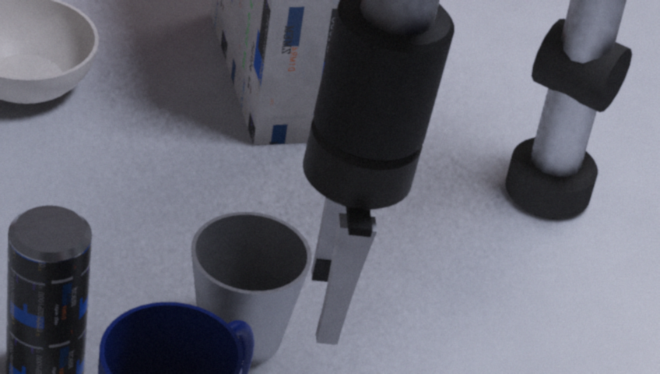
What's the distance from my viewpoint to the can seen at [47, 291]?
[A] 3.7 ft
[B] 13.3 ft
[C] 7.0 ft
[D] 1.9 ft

A

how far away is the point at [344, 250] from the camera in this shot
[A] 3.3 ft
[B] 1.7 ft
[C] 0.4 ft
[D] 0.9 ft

A

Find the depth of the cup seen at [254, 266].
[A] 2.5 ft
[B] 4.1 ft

B

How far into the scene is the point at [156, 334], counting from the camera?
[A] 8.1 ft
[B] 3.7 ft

B

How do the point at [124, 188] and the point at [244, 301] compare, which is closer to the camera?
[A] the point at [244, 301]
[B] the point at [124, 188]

A

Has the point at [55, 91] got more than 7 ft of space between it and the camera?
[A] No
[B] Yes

A

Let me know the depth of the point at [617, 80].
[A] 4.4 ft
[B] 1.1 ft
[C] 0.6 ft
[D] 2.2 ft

A

